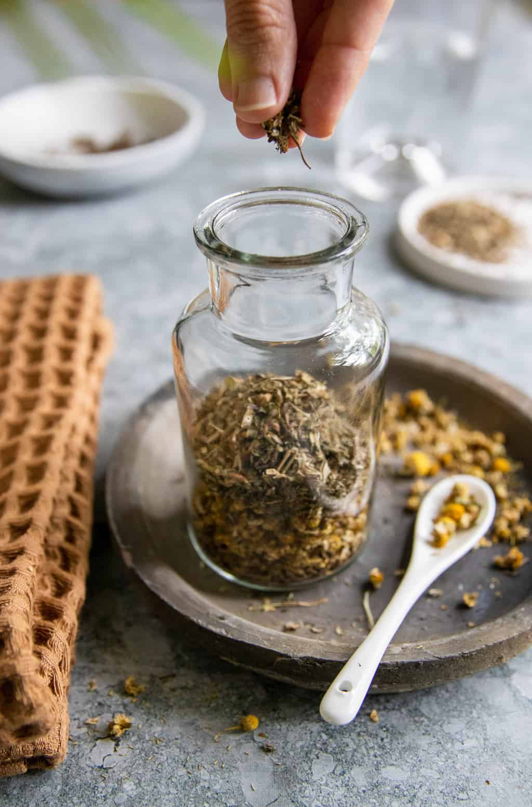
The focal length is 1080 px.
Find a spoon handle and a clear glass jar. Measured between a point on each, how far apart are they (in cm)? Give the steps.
Spoon handle: at (371, 652), depth ≈ 31.0 cm
Clear glass jar: at (278, 388), depth ≈ 33.7 cm
Offset in the image plane ≈ 8.1 cm
Depth offset = 33.7 - 31.0 = 2.7 cm
Straight-line distance = sqrt(offset in the image plane^2 + depth offset^2) = sqrt(8.1^2 + 2.7^2) = 8.5 cm
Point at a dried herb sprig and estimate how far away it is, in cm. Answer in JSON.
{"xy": [287, 125], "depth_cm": 32.2}
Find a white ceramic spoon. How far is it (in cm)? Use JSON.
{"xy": [407, 593], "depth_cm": 33.5}
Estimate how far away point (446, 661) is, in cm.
31.2
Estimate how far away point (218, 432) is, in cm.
34.2
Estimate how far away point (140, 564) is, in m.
0.342
